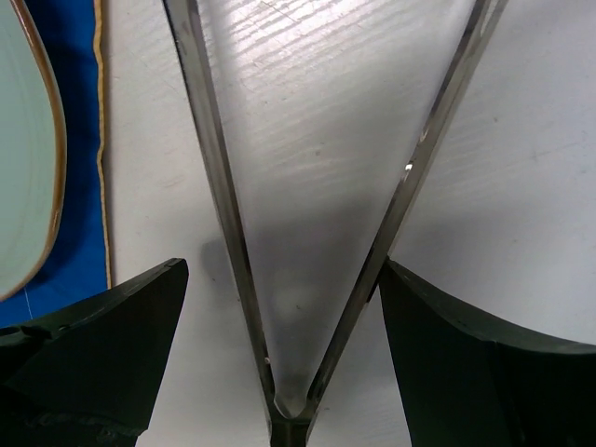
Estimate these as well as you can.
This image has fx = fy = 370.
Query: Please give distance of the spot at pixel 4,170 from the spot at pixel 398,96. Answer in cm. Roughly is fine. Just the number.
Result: 16
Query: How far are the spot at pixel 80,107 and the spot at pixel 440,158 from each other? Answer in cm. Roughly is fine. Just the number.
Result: 14
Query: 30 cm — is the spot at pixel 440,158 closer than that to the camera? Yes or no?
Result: yes
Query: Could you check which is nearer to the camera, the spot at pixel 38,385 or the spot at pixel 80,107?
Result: spot at pixel 38,385
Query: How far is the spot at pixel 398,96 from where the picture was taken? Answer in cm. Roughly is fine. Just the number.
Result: 13
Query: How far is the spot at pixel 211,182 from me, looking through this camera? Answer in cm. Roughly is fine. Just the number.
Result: 15
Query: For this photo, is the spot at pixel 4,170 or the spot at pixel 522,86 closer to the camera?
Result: spot at pixel 522,86
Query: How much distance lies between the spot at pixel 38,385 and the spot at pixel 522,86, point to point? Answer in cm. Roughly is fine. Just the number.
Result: 16
